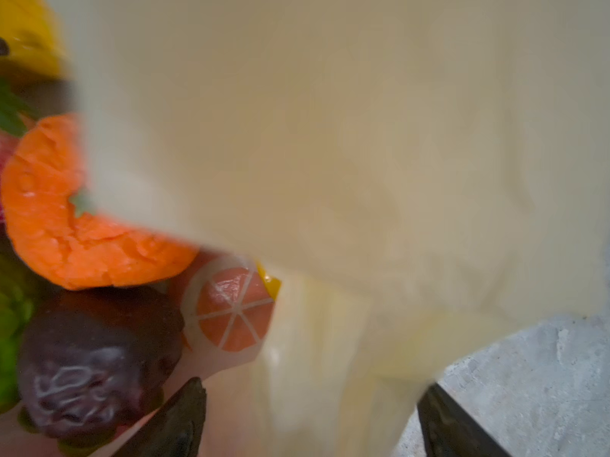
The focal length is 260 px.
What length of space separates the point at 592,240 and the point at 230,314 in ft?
0.820

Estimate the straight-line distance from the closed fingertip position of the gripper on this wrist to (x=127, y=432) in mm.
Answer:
75

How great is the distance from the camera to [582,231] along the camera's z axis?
6.98 inches

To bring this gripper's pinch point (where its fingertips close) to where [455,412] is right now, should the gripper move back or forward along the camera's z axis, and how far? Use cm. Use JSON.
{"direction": "back", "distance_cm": 2.0}

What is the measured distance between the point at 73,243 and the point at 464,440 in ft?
0.439

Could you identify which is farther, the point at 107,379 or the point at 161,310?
the point at 161,310

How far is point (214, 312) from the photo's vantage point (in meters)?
0.145

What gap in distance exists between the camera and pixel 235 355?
0.146m

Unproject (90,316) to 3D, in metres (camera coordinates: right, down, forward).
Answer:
(-0.080, 0.031, 0.096)

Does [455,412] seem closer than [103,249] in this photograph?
Yes

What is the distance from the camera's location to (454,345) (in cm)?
16.6

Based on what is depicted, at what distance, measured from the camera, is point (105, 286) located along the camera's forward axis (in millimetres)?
104

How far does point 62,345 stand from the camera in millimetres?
90

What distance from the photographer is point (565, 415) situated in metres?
0.178

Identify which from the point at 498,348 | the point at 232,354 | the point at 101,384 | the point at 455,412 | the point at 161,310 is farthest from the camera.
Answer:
the point at 498,348

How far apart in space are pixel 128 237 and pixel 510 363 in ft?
0.779

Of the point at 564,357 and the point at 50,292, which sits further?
the point at 564,357

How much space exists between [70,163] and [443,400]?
0.472 feet

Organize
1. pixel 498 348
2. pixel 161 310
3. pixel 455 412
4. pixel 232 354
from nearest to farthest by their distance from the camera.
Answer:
pixel 455 412, pixel 161 310, pixel 232 354, pixel 498 348

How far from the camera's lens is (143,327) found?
103mm

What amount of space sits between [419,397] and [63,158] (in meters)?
0.147

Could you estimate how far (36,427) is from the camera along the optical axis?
0.102 m

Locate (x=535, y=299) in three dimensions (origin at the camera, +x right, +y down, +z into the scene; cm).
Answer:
(16.1, 4.7, 17.4)

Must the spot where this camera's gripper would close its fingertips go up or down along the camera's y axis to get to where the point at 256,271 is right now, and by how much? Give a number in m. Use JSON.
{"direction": "up", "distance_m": 0.032}

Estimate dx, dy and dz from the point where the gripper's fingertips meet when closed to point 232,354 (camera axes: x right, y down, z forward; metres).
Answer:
(-0.043, 0.012, 0.056)

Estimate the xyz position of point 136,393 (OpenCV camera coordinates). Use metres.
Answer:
(-0.065, 0.059, 0.096)
